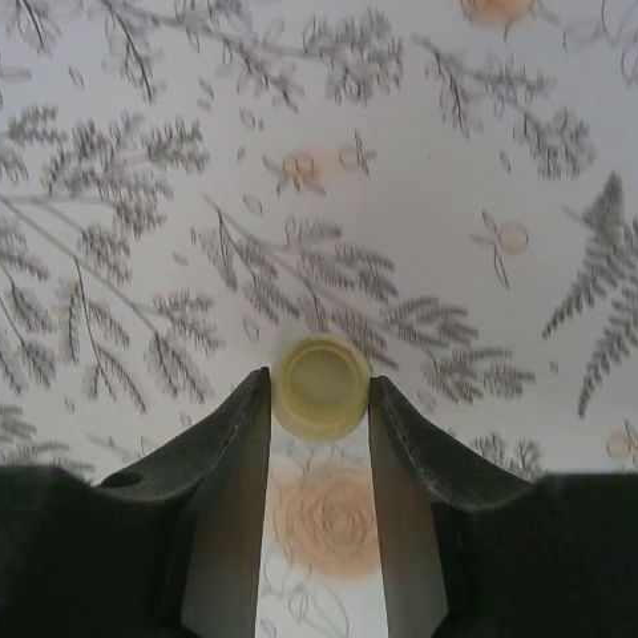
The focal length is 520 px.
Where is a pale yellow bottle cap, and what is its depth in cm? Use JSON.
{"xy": [319, 378], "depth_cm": 15.5}
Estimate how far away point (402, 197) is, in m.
0.150
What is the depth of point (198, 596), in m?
0.064
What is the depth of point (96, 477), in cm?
17.0
